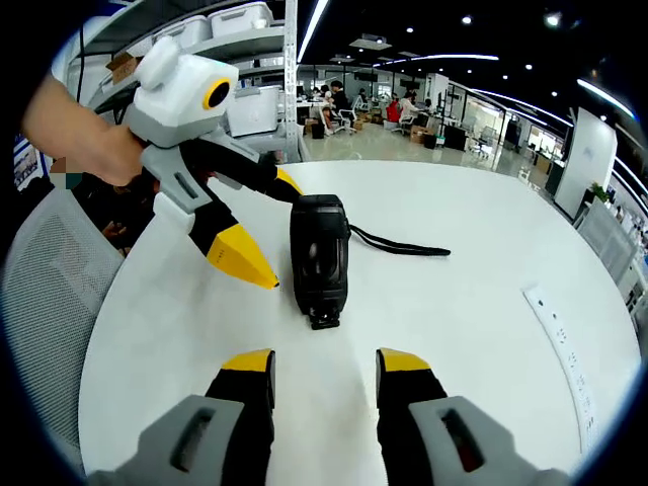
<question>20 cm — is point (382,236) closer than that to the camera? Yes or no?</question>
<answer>no</answer>
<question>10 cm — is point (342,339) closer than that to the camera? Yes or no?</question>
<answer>no</answer>
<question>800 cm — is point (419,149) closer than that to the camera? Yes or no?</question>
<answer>yes</answer>
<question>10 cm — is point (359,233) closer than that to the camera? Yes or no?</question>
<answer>no</answer>
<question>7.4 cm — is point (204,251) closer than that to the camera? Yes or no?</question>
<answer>no</answer>
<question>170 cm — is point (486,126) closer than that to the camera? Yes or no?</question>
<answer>no</answer>
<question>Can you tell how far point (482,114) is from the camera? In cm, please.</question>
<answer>361.5</answer>
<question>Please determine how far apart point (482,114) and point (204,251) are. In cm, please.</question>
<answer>642.9</answer>
